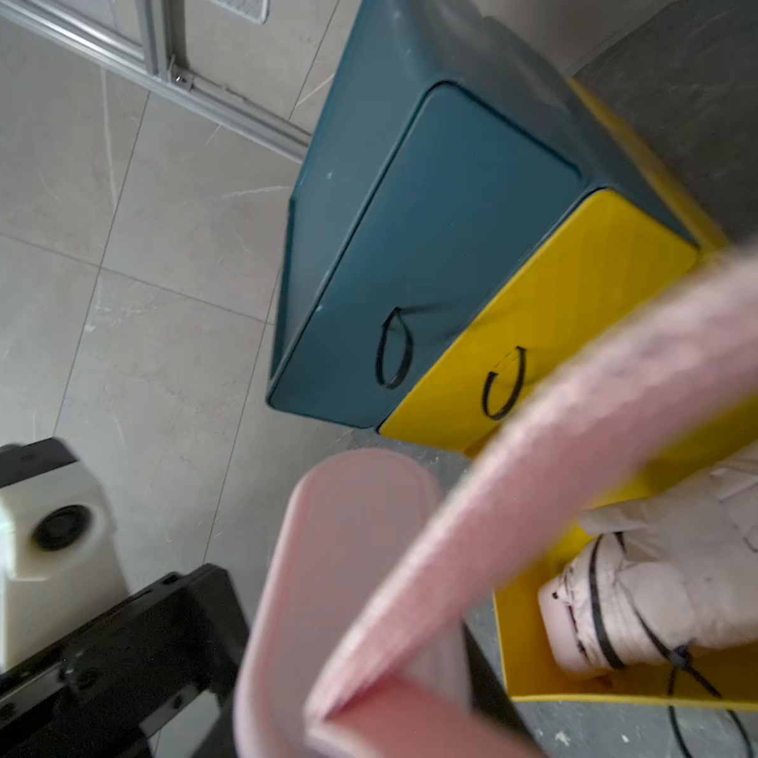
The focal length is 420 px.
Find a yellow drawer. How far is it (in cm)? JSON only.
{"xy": [608, 259], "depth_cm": 18.7}
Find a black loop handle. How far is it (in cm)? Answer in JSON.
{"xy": [393, 385], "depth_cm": 23.4}
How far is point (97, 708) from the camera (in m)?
0.17
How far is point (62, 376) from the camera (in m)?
0.61
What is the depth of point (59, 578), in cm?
16.4
